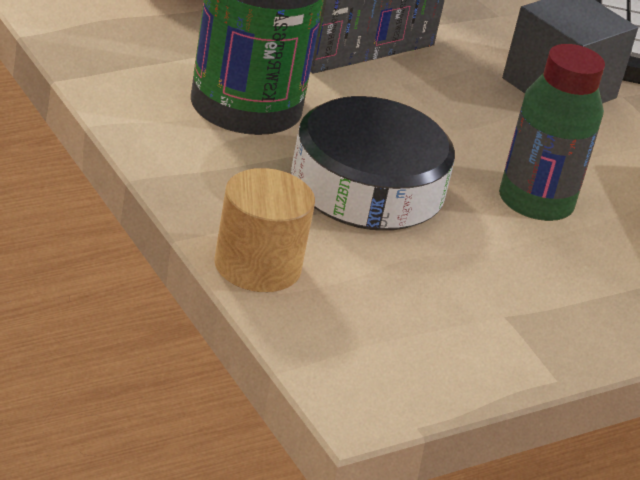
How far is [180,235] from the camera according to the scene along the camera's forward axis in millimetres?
903

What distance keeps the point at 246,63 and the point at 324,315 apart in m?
0.168

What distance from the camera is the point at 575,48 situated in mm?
941

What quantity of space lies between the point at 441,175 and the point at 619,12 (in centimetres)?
27.7

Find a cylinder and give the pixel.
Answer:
(264,229)

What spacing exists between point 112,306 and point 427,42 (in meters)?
0.889

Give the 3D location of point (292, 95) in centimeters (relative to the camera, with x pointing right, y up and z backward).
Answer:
(-1.5, 8.0, -98.5)

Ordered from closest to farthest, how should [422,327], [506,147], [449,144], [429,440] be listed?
[429,440], [422,327], [449,144], [506,147]

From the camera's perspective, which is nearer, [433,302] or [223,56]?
[433,302]

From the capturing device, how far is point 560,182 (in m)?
0.953

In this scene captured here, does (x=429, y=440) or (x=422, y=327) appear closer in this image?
(x=429, y=440)

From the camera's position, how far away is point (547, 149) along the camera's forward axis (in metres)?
0.942

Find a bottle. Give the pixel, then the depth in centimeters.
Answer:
[555, 135], 93.6 centimeters

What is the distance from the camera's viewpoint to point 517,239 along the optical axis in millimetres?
949

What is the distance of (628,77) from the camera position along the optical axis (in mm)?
1105

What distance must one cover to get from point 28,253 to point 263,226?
115.4cm

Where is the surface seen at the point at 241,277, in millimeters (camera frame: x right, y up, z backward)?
(-39, -18, -872)

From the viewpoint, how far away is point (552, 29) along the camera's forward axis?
1043 millimetres

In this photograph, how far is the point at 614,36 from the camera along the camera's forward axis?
104.7cm
